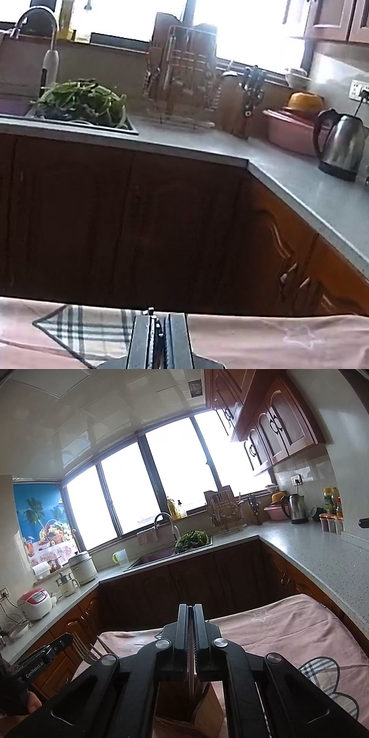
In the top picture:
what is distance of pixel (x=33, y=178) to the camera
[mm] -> Its depth is about 1187 millimetres.
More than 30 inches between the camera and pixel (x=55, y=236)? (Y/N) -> Y
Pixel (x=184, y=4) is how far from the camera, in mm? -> About 1847 millimetres.
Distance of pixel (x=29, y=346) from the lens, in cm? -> Depth: 40 centimetres.
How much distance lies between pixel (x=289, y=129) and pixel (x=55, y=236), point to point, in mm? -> 980 millimetres or so.
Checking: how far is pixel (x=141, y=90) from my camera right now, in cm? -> The depth is 170 centimetres.
